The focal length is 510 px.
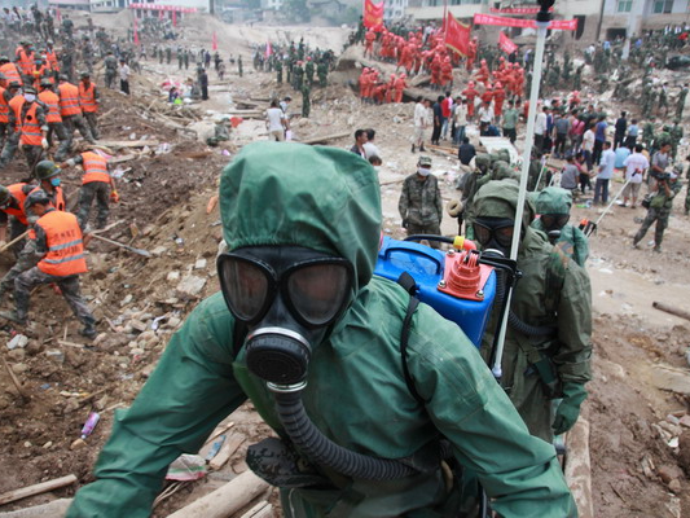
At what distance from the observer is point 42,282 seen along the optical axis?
5.73 m

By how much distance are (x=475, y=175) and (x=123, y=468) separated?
6803 mm

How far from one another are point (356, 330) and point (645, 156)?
40.9 feet

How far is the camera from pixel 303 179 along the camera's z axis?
1094 millimetres

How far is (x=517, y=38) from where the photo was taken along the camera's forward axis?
36517mm

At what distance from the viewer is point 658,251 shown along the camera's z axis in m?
9.49

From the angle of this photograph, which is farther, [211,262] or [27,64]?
[27,64]

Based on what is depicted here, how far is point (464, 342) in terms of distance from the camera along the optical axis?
1.37m

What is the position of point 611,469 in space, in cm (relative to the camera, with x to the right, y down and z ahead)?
(202, 159, 389)

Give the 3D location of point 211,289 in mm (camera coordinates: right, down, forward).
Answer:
(-1644, 374, 6346)

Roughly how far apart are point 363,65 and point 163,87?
9.66m

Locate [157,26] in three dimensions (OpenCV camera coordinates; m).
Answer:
(-17.53, -21.70, 48.09)

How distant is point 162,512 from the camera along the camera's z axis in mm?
3080

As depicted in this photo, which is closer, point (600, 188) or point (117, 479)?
point (117, 479)

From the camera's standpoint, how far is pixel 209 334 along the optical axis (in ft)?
4.74

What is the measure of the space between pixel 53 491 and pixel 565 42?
1482 inches

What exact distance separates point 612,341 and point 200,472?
200 inches

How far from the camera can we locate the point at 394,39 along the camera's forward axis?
23.2 meters

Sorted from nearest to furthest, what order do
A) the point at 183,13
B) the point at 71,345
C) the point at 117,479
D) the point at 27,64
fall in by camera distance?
the point at 117,479
the point at 71,345
the point at 27,64
the point at 183,13

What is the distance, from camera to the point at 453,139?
15457 millimetres

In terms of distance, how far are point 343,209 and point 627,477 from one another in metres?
3.85

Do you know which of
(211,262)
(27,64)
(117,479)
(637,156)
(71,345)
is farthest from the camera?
(27,64)

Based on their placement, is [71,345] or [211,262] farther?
[211,262]
